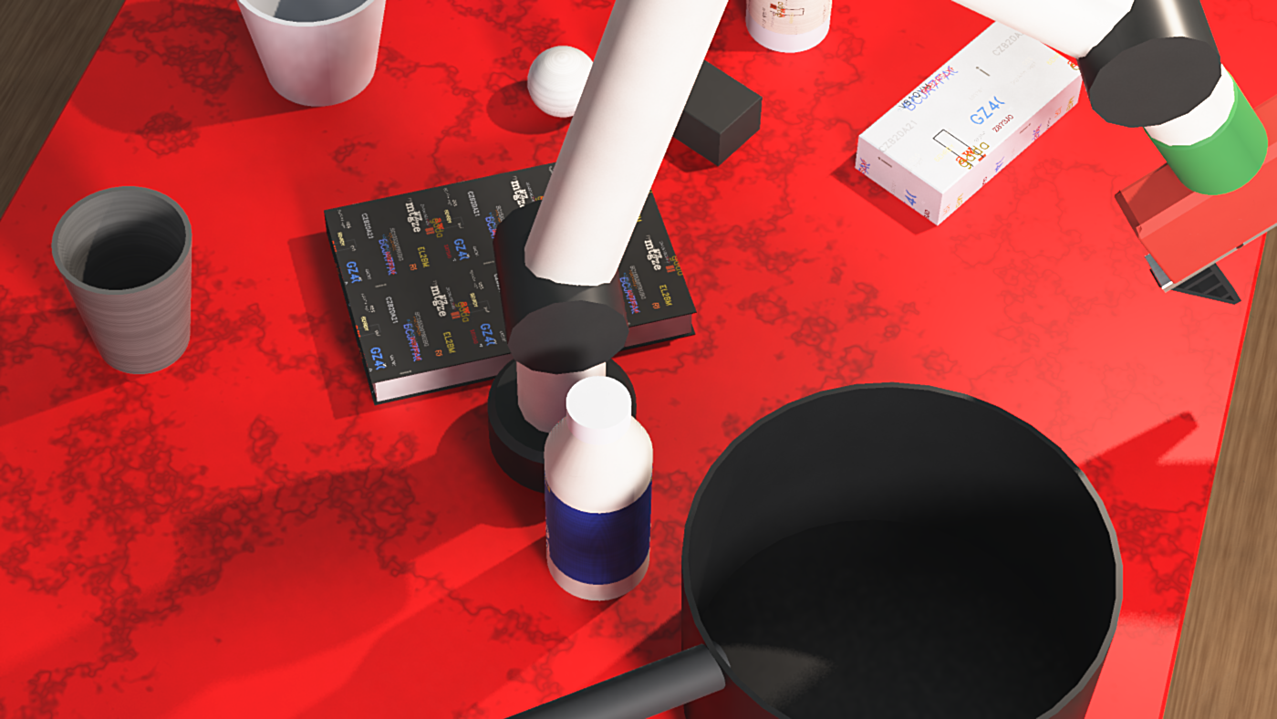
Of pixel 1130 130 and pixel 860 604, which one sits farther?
pixel 1130 130

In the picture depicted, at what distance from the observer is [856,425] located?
1.321 metres

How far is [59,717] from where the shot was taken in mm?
1318

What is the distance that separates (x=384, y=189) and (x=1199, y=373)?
45.3 centimetres

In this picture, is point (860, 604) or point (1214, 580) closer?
point (860, 604)

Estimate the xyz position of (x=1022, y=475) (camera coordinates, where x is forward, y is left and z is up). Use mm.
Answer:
(1312, -184, -56)

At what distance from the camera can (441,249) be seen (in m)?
1.464

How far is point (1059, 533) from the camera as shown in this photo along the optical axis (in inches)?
51.62

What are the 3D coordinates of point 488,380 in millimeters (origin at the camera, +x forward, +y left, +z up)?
(1439, 79, -11)

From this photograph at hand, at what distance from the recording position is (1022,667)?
1337 millimetres

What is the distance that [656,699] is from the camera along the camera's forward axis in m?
1.196

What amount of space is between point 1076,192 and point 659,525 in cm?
32.1

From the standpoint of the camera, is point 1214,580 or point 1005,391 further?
point 1214,580

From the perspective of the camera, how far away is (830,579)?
136.5cm

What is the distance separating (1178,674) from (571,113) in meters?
0.830

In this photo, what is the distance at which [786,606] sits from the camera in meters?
1.355

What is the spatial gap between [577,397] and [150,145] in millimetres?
384
